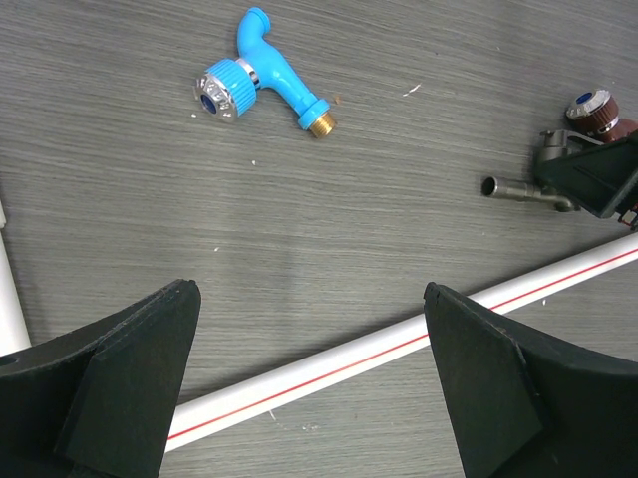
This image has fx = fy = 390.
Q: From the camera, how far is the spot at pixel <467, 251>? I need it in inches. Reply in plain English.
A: The estimated depth of the spot at pixel <467, 251> from the camera is 14 inches.
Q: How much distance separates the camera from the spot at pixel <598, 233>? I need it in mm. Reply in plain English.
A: From the lens, the spot at pixel <598, 233> is about 402 millimeters away.
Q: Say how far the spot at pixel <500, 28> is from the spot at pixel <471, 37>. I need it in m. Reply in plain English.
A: The spot at pixel <500, 28> and the spot at pixel <471, 37> are 0.04 meters apart.
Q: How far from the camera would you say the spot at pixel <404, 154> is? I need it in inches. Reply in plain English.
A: The range from the camera to the spot at pixel <404, 154> is 13 inches.
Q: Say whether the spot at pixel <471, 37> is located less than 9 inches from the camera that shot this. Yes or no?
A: No
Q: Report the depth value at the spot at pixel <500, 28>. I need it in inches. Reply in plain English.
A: The depth of the spot at pixel <500, 28> is 15 inches.
